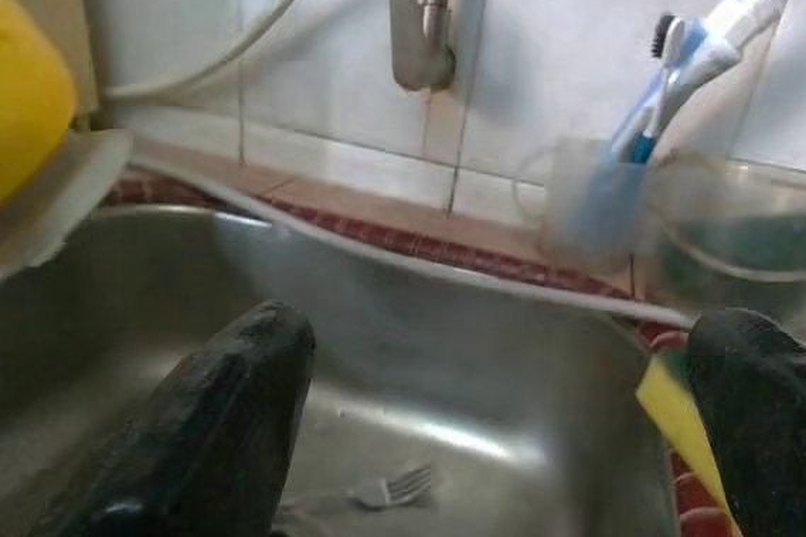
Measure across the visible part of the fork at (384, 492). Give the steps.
Actual size ≈ 8.8 cm
Opposite edges: (309, 512), (432, 480)
Size in pixels = √((432 − 309)² + (512 − 480)²) = 127 px
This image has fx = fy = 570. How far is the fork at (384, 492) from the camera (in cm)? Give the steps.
Depth = focal length × actual size ÷ size in pixels = 570 × 8.8 ÷ 127 = 39.5 cm
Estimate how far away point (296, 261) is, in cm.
41.2
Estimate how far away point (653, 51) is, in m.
0.308
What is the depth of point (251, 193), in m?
0.433
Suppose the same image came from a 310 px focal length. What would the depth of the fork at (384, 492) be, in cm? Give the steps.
Depth = focal length × actual size ÷ size in pixels = 310 × 8.8 ÷ 127 = 21.5 cm
